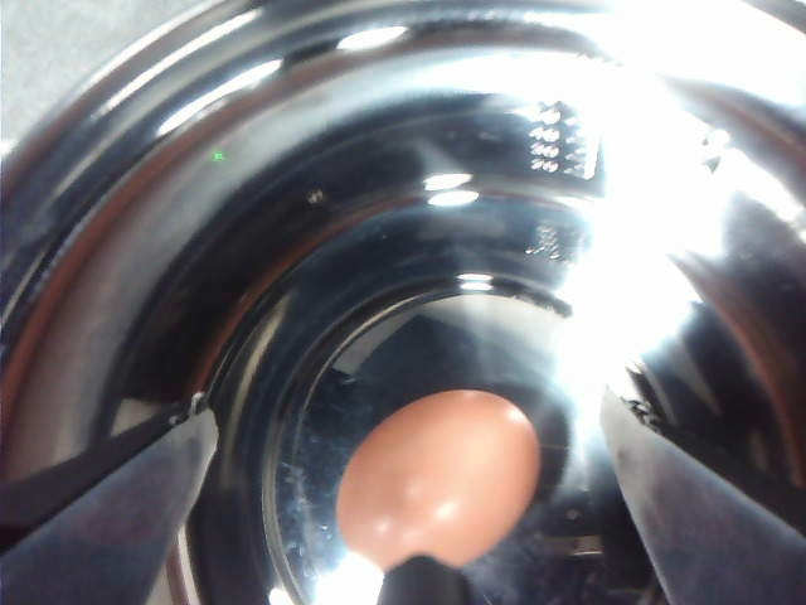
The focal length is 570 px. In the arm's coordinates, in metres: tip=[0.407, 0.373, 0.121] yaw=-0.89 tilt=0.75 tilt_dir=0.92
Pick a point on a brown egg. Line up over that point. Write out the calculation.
Brown egg: at (440, 474)
Going straight down, the gripper lands at: (418, 415)
Gap right in the picture ≈ 0.006 m
Gap up in the picture ≈ -0.014 m
Picture right, in the arm's axes = (cos(yaw), sin(yaw)) = (cos(-0.89), sin(-0.89)) = (0.629, -0.777)
Picture up, in the arm's axes = (-sin(yaw), cos(yaw)) = (0.777, 0.629)
Move = gap right · picture right + gap up · picture up = 0.006 · (0.629, -0.777) + (-0.014) · (0.777, 0.629) = (-0.007, -0.013) m
Target = tip + move = (0.407, 0.373) + (-0.007, -0.013) = (0.400, 0.360) m
Distance to move = √((-0.007)² + (-0.013)²) = 0.015 m
Lined up already (within 0.02 m)? 0.015 < 0.02, so yes
